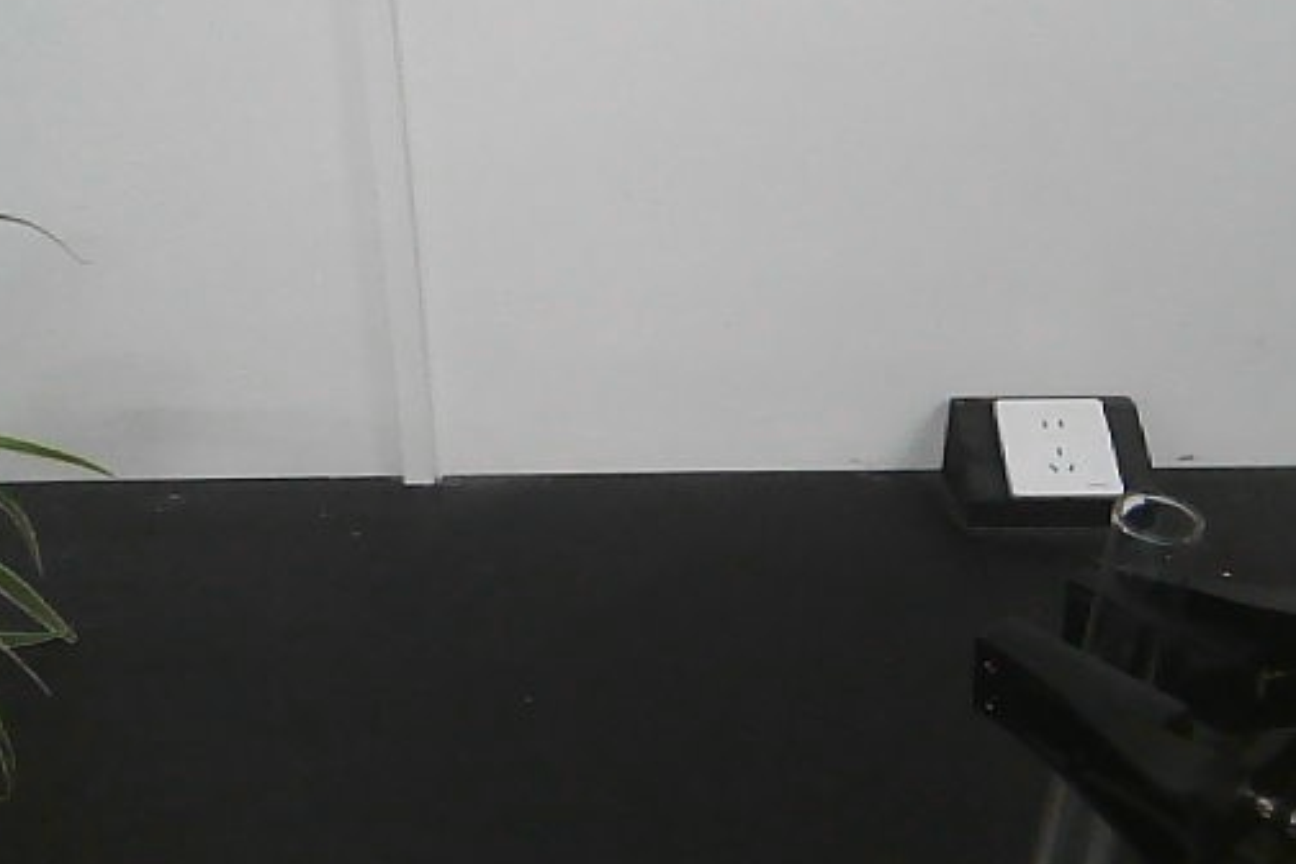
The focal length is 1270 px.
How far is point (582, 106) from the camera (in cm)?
92.6
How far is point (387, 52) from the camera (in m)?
0.90
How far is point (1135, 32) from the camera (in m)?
0.92
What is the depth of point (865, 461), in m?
1.05
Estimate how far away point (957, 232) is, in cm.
96.8
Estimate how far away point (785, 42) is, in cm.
90.7
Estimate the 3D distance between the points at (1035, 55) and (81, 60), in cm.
69.2
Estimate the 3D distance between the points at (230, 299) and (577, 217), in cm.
28.0
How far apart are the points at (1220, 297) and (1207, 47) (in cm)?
20.1
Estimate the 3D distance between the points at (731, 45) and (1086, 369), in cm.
39.1
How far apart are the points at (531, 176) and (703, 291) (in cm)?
16.1
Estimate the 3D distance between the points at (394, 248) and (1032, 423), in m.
0.51
